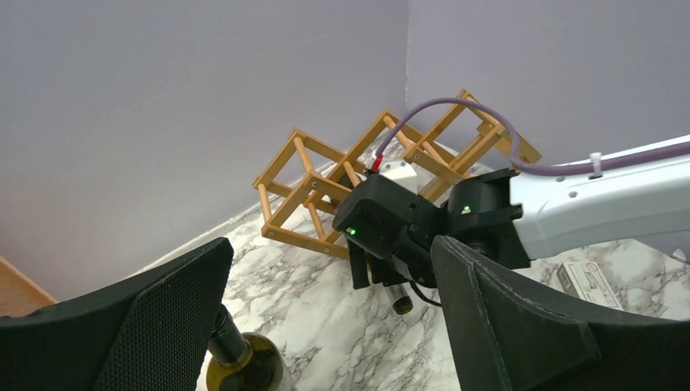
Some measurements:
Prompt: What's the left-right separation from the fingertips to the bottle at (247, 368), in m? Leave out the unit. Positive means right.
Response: -0.085

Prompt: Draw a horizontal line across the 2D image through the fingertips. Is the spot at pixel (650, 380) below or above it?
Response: below

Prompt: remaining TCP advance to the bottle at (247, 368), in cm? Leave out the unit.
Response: 0.8

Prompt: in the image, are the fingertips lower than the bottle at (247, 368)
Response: no

